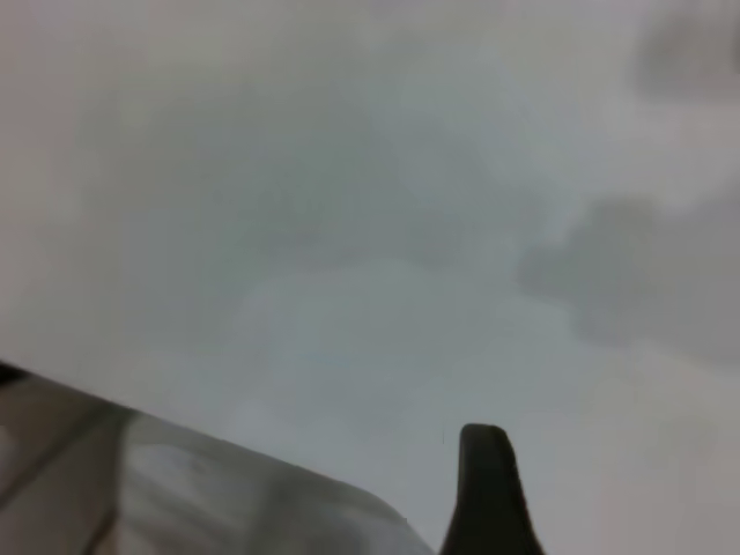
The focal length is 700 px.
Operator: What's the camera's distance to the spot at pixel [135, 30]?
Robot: Depth: 32.2 centimetres.
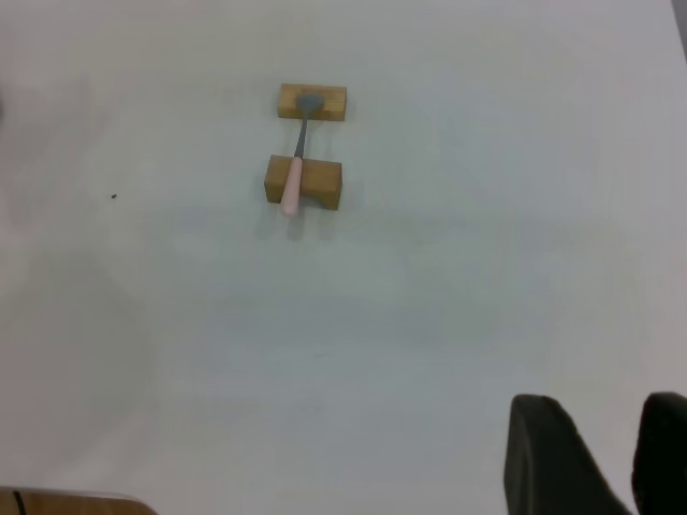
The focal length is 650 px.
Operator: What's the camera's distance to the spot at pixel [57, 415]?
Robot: Depth: 46.4 centimetres.
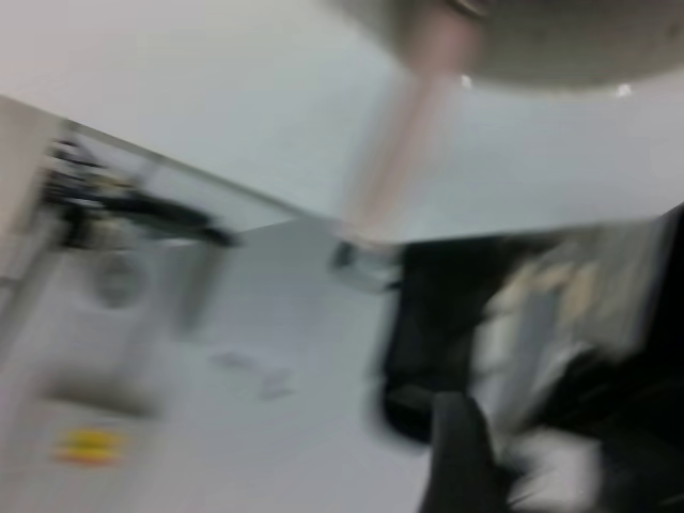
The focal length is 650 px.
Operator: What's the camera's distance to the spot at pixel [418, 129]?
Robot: Depth: 43.7 centimetres.
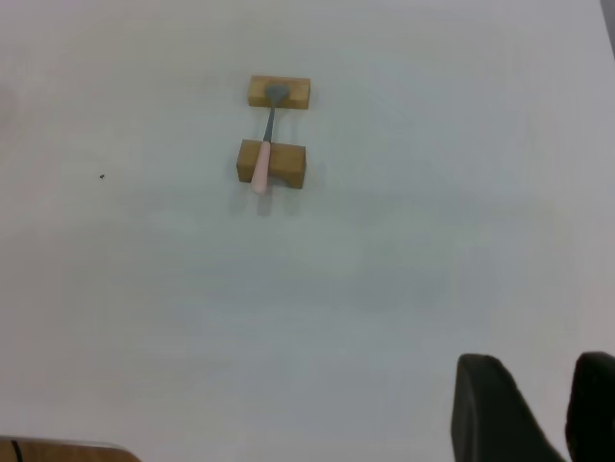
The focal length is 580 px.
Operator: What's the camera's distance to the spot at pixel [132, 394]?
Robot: Depth: 45.7 centimetres.
